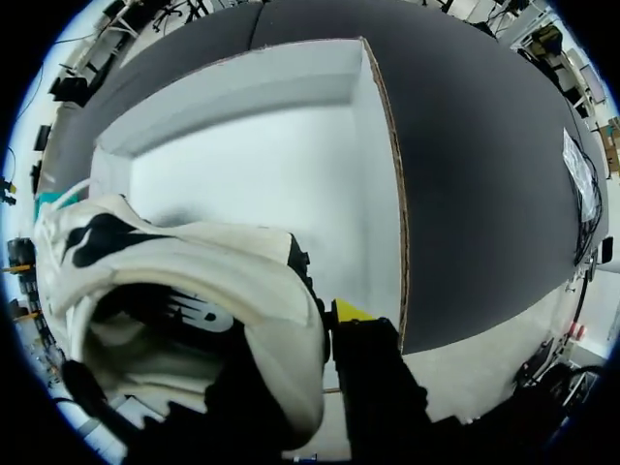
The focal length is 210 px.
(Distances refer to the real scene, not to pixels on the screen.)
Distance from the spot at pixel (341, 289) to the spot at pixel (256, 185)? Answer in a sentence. Between the spot at pixel (256, 185) and the spot at pixel (341, 289), the distance is 153 mm.
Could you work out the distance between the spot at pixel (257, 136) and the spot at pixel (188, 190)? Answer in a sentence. The straight-line distance between the spot at pixel (257, 136) and the spot at pixel (188, 190) is 118 mm.
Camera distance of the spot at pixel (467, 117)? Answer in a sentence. Looking through the camera, the spot at pixel (467, 117) is about 209 mm away.
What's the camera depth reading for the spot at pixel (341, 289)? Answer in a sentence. The camera depth at the spot at pixel (341, 289) is 221 mm.
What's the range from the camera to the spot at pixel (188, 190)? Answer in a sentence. Measured from the camera, the spot at pixel (188, 190) is 234 mm away.
